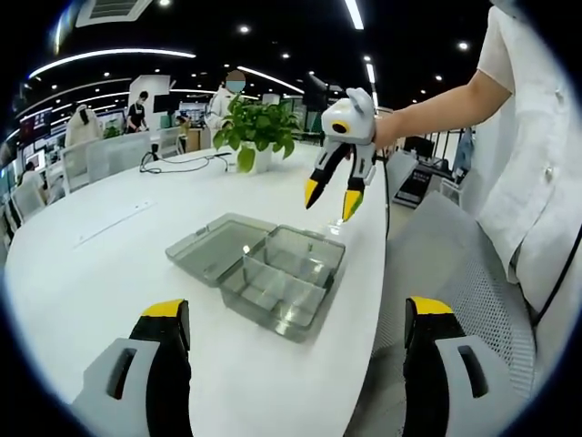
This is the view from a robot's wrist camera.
how far away is the spot at pixel (380, 121) from the camera in this shot Around 28.5 centimetres.
The spot at pixel (145, 203) is how far from the camera? Around 42.1 centimetres.
Nearer to camera: the spot at pixel (244, 247), or the spot at pixel (235, 121)? The spot at pixel (244, 247).
In the actual world, the spot at pixel (235, 121) is how far from the spot at pixel (146, 269)? Around 60.5 centimetres.
So how far away from us is the spot at pixel (204, 191) in this picture? Around 52.6 centimetres.
Please report the distance between the lens and the spot at pixel (371, 80). Around 374.5 centimetres.
Say the depth of the spot at pixel (146, 269). Around 23.4 centimetres.
